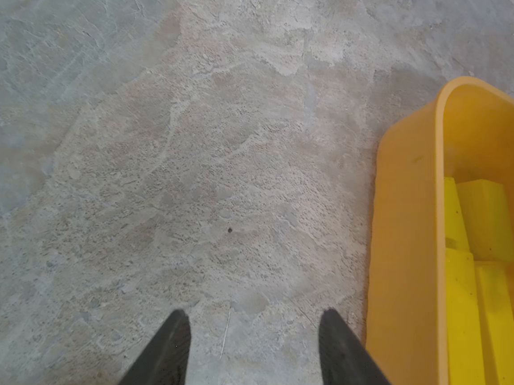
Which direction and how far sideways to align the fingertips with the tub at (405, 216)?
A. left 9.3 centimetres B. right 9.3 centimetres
B
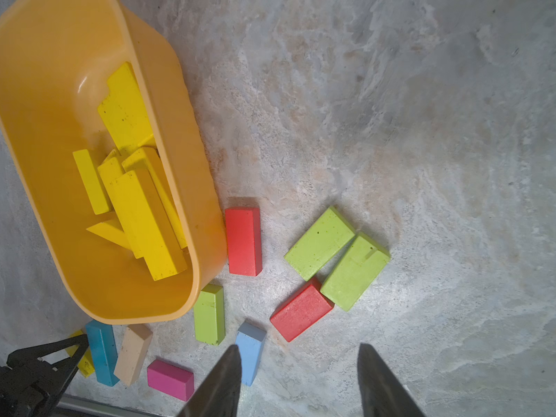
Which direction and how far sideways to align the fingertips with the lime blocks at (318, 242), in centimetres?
right 1.3 centimetres
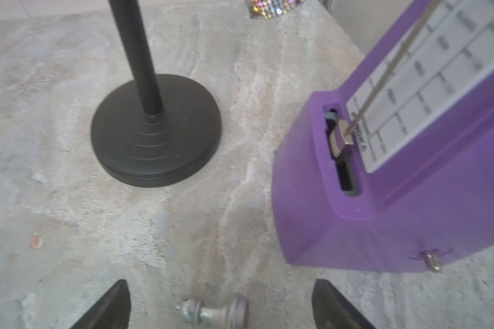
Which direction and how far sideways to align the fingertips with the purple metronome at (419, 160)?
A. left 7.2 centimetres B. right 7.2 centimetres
B
